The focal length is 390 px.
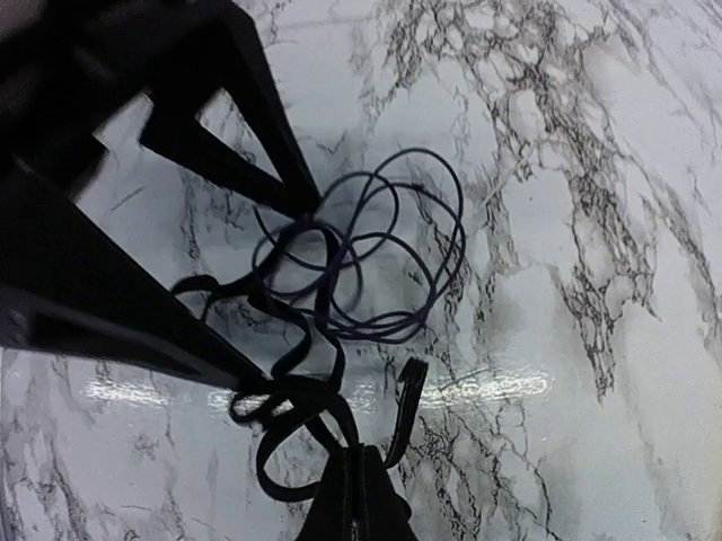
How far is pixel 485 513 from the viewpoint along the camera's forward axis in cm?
15.0

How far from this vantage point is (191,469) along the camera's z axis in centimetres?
16.9

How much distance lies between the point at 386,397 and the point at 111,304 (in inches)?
5.27

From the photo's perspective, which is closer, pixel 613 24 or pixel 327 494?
pixel 327 494

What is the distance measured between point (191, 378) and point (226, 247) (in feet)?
0.358

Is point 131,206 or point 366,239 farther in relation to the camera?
point 131,206

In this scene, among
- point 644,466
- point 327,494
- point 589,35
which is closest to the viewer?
point 327,494

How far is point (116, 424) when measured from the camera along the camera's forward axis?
0.178 meters

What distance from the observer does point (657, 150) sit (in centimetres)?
18.9

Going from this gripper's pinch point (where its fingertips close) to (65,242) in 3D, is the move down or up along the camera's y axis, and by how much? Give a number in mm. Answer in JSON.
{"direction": "up", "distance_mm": 56}

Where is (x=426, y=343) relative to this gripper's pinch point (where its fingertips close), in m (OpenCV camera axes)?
(0.034, -0.017, 0.082)

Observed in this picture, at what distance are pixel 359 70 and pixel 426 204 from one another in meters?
0.102

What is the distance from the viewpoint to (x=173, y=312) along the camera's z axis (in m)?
0.077

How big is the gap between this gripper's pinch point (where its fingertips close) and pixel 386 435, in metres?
0.077

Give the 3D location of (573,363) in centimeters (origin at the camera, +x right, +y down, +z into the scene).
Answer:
(10.8, 4.6, 16.4)

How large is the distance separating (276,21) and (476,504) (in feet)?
1.079

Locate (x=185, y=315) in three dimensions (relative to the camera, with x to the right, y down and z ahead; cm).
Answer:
(-3.6, 1.0, 8.0)

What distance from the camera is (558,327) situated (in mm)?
170

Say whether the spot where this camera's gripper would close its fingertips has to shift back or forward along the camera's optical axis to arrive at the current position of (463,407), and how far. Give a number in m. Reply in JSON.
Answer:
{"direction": "forward", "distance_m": 0.072}

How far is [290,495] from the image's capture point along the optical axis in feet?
0.528

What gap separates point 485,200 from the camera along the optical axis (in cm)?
19.2

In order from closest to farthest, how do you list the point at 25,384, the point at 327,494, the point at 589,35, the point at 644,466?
the point at 327,494, the point at 644,466, the point at 25,384, the point at 589,35

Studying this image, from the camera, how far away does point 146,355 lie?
92 millimetres

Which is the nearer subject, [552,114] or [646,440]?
[646,440]

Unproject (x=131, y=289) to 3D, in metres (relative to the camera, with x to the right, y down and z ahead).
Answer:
(-0.043, 0.004, 0.068)

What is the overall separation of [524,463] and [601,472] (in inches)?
1.78

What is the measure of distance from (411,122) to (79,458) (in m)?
0.280
